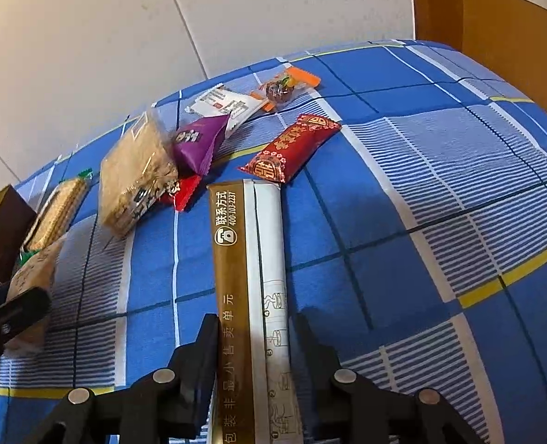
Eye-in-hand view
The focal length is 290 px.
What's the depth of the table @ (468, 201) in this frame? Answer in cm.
14.3 cm
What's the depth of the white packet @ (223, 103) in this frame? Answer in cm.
25.3 cm
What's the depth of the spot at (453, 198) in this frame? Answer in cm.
14.7 cm
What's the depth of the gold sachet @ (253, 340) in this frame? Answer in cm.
10.8 cm
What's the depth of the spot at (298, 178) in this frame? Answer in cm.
18.4 cm
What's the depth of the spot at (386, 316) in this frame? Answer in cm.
11.8 cm
